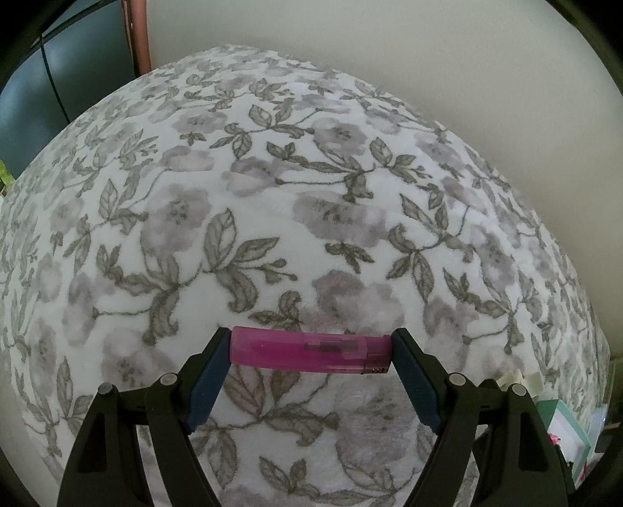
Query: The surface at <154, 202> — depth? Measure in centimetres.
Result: The surface at <154, 202> is at a depth of 17.4 cm.
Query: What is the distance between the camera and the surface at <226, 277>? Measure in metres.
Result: The estimated depth of the surface at <226, 277> from the camera is 0.158 m.
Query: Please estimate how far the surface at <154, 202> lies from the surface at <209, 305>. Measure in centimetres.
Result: The straight-line distance between the surface at <154, 202> and the surface at <209, 305> is 11.2 cm.
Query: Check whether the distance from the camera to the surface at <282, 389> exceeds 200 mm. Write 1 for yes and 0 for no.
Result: 0
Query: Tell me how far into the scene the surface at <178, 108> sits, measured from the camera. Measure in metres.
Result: The z-distance from the camera to the surface at <178, 108> is 0.240 m.
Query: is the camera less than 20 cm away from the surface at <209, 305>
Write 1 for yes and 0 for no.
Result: 1
